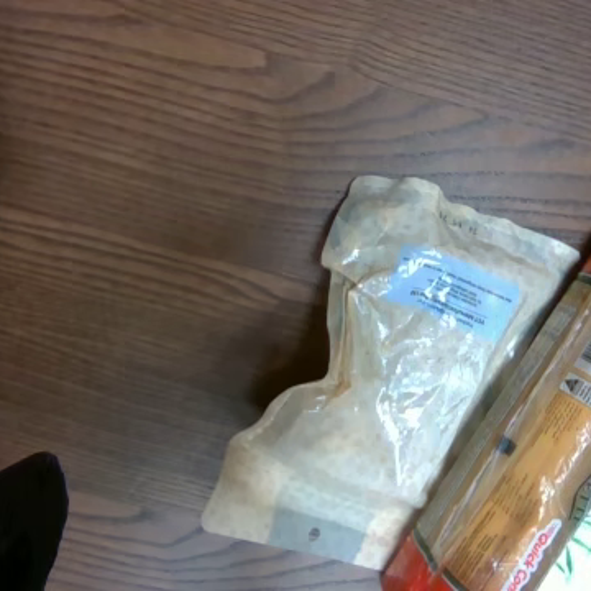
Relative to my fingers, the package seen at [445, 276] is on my right.
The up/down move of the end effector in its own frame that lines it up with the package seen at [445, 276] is 4.2 cm down.
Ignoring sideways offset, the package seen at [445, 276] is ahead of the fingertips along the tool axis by 18.9 cm.
